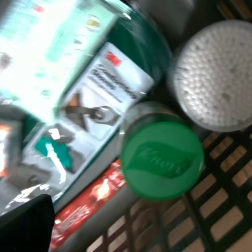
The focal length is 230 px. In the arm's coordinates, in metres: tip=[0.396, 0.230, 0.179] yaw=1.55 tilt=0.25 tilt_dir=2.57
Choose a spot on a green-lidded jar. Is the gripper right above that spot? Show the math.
Green-lidded jar: at (162, 160)
Going straight down, the gripper lands at: (141, 148)
Gap right in the image ≈ 0.016 m
Gap up in the image ≈ -0.011 m
Image right, in the arm's axes = (cos(yaw), sin(yaw)) = (cos(1.55), sin(1.55)) = (0.021, 1.000)
Image up, in the arm's axes = (-sin(yaw), cos(yaw)) = (-1.000, 0.021)
Move = gap right * image right + gap up * image up = 0.016 * (0.021, 1.000) + (-0.011) * (-1.000, 0.021) = (0.011, 0.016) m
New position = tip + move = (0.396, 0.230) + (0.011, 0.016) = (0.407, 0.246) m
Distance to move = sqrt(0.011^2 + 0.016^2) = 0.019 m
Lined up (within 0.02 m)? 0.019 < 0.02, so yes
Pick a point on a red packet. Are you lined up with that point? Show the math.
Red packet: at (87, 203)
Going straight down, the gripper lands at: (141, 148)
Gap right in the image ≈ -0.054 m
Gap up in the image ≈ -0.092 m
Image right, in the arm's axes = (cos(yaw), sin(yaw)) = (cos(1.55), sin(1.55)) = (0.021, 1.000)
Image up, in the arm's axes = (-sin(yaw), cos(yaw)) = (-1.000, 0.021)
Move = gap right * image right + gap up * image up = -0.054 * (0.021, 1.000) + (-0.092) * (-1.000, 0.021) = (0.091, -0.056) m
New position = tip + move = (0.396, 0.230) + (0.091, -0.056) = (0.487, 0.174) m
Distance to move = sqrt(0.091^2 + (-0.056)^2) = 0.107 m
Lined up (within 0.02 m)? 0.107 >= 0.02, so no
